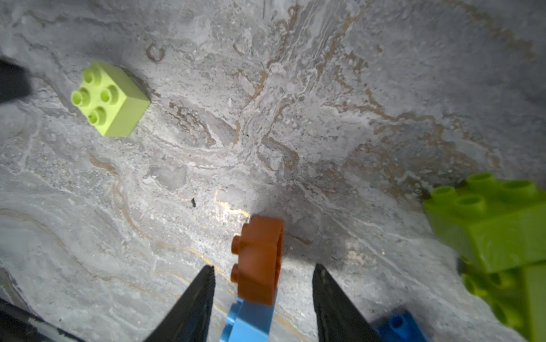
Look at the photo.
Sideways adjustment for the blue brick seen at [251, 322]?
left by 0.8 centimetres
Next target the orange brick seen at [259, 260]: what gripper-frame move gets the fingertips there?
left by 0.3 centimetres, up by 0.6 centimetres, forward by 0.4 centimetres
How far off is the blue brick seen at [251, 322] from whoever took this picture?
10.3 centimetres
